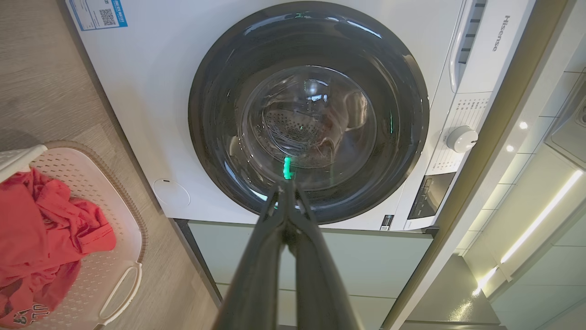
Which is the far one, the spot at pixel (292, 141) or the spot at pixel (200, 13)? The spot at pixel (292, 141)
Which is closest to the camera between the spot at pixel (366, 244) and the spot at pixel (388, 77)? The spot at pixel (388, 77)
If I'm looking through this camera, how far away is the spot at pixel (170, 250)? Use metres. 0.797 metres
From where this photo was taken, how far away is the spot at pixel (496, 162)? Use metres. 0.444 metres
What depth would a depth sensor at the camera report for the spot at pixel (215, 175)? Use metres. 0.527 metres
